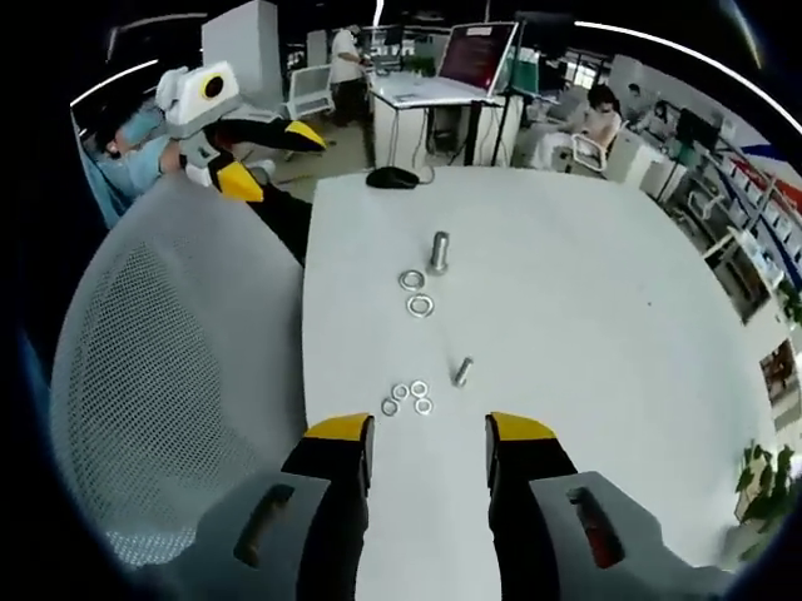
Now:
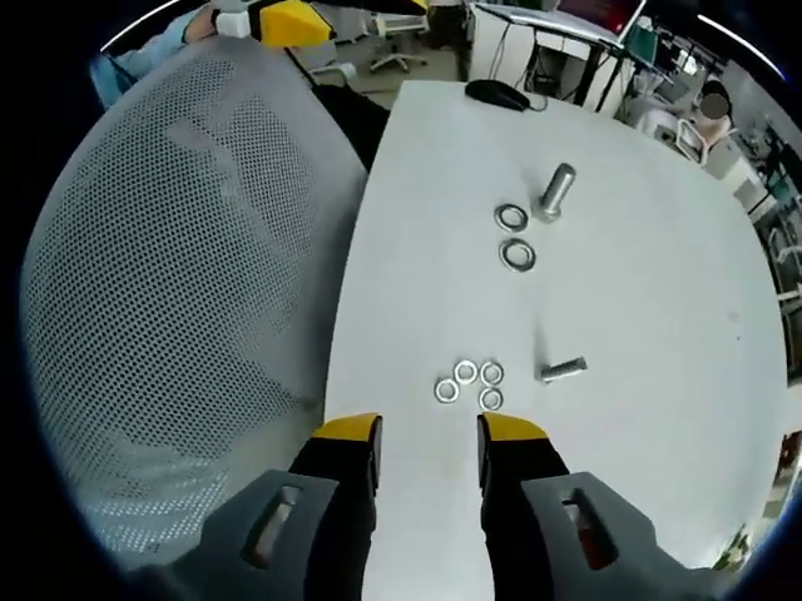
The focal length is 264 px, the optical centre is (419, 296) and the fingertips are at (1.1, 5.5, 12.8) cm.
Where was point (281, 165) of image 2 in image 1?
[239, 270]
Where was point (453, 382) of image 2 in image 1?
[394, 400]
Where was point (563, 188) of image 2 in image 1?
[442, 250]
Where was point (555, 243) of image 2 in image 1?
[448, 289]
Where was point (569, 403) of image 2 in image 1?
[486, 396]
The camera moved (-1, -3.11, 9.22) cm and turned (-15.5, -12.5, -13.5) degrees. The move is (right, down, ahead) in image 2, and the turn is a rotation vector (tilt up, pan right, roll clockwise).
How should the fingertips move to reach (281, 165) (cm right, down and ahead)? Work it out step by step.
Match in image 1: (239, 270)
Lens distortion: too large to triangulate
Depth by eye ≈ 18.6 cm
Right of the camera ≈ -12.1 cm
Down from the camera ≈ -11.4 cm
Offset = (right, down, depth) − fingertips = (-12.1, -11.4, 18.6) − (1.1, 5.5, 12.8) = (-13.2, -16.9, 5.8) cm
Between the fingers? no
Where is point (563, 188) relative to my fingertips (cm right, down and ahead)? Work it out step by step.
Match in image 1: (442, 250)
Lens distortion: too large to triangulate
Depth by eye ≈ 20.3 cm
Right of the camera ≈ 13.3 cm
Down from the camera ≈ -10.0 cm
Offset = (right, down, depth) − fingertips = (13.3, -10.0, 20.3) − (1.1, 5.5, 12.8) = (12.2, -15.5, 7.5) cm
Between the fingers? no
